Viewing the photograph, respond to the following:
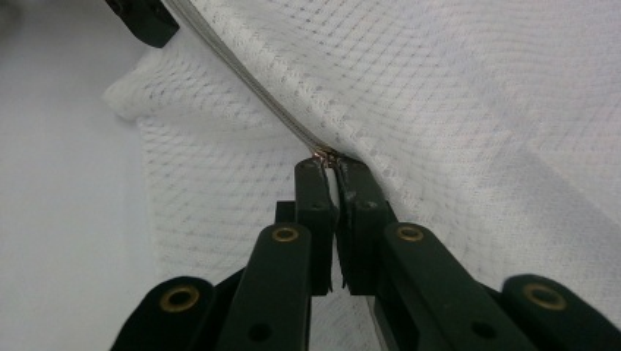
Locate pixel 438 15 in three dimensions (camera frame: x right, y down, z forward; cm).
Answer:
(6.5, -8.1, 16.0)

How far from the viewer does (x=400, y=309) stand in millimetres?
66

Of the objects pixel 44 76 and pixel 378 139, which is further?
pixel 44 76

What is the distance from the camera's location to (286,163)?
0.133 meters

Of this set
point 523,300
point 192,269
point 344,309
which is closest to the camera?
point 523,300

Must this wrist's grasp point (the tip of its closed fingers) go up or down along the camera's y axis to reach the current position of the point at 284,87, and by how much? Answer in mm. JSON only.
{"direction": "up", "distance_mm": 35}

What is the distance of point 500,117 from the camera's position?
0.449 feet

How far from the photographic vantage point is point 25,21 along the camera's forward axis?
0.755 feet

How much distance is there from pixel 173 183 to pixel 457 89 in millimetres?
140

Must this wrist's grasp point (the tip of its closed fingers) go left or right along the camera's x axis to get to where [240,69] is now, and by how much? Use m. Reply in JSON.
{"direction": "left", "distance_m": 0.033}

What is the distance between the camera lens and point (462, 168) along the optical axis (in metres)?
0.133

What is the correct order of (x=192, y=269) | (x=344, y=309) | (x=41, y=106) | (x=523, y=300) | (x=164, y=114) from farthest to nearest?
(x=41, y=106) > (x=164, y=114) > (x=192, y=269) > (x=344, y=309) > (x=523, y=300)

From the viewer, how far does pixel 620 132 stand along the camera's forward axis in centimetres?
12.5

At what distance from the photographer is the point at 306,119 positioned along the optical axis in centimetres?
10.3

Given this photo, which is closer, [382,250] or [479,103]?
[382,250]

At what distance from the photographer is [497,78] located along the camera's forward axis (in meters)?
0.142

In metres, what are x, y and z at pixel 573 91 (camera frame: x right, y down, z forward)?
(0.114, -0.036, 0.137)

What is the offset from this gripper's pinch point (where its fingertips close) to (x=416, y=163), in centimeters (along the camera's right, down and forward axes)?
(3.1, -1.1, 0.7)

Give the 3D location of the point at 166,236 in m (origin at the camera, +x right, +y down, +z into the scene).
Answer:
(-0.066, 0.028, 0.145)

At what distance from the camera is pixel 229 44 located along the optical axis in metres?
0.105

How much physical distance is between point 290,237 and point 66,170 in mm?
168

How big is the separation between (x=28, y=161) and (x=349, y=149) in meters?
0.192

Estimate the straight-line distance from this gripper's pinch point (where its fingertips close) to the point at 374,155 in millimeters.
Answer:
22

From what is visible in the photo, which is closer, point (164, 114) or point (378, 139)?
point (378, 139)

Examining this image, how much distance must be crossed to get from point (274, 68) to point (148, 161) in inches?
3.81

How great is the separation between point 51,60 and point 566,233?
0.981 feet
